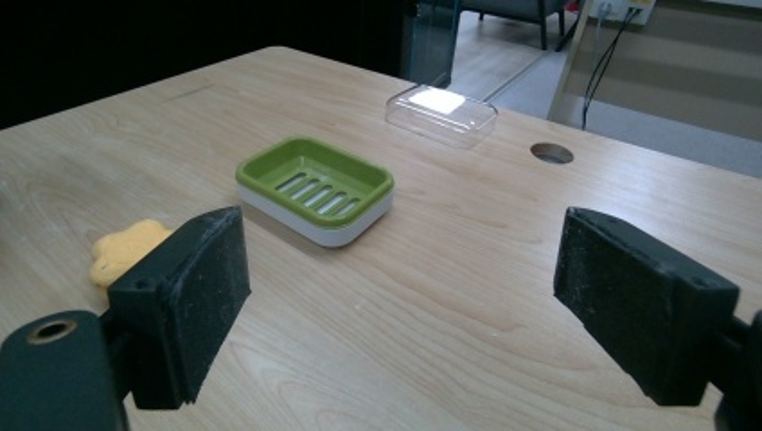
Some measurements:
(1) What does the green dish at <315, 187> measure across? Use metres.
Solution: 0.13
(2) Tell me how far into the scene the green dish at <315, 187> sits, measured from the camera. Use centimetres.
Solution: 38
